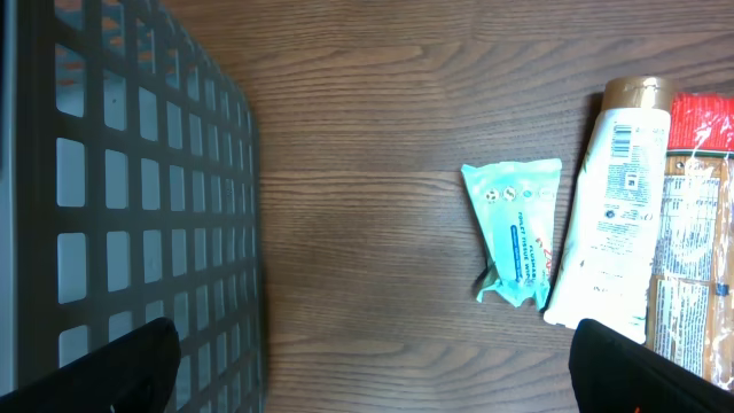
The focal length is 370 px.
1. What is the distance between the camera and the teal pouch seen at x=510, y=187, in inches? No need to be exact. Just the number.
12
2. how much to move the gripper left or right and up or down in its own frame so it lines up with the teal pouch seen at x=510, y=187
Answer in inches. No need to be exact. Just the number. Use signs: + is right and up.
[5, -2]
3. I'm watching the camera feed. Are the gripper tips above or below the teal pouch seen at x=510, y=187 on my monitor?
below
